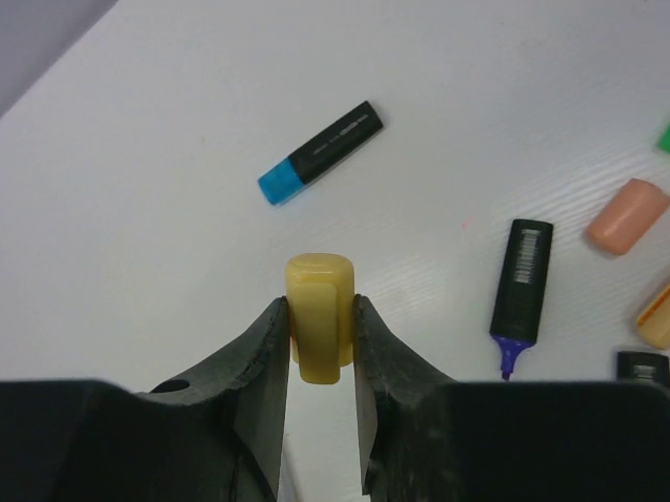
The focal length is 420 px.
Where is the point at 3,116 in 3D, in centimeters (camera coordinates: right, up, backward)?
(-39.9, 16.3, -49.8)

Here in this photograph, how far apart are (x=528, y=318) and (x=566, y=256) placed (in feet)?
0.148

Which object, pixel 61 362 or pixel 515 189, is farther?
pixel 61 362

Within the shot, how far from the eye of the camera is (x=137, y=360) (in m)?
0.389

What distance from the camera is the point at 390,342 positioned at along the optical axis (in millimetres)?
100

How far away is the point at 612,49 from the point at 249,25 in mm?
272

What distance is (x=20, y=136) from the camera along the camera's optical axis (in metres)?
0.481

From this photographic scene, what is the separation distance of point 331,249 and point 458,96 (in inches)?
5.45

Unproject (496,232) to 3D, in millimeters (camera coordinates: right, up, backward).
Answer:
(104, 12, -266)

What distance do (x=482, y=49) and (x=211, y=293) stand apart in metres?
0.278

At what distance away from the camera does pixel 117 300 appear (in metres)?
0.404

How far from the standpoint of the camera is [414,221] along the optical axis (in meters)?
0.288

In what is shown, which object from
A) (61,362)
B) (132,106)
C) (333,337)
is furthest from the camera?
(61,362)

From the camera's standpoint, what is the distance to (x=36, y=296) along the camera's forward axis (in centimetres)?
45.7

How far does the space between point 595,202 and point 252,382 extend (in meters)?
0.244

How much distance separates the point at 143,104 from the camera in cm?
40.1

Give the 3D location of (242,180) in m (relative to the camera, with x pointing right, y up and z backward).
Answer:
(-0.078, 0.060, -0.349)

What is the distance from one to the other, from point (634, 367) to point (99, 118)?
497 mm

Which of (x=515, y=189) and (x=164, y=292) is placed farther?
(x=164, y=292)

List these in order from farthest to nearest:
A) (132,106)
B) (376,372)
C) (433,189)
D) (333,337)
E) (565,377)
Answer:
1. (132,106)
2. (433,189)
3. (565,377)
4. (333,337)
5. (376,372)

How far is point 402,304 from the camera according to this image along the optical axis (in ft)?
0.947

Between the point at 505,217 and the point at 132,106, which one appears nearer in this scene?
the point at 505,217

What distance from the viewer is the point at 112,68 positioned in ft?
1.386
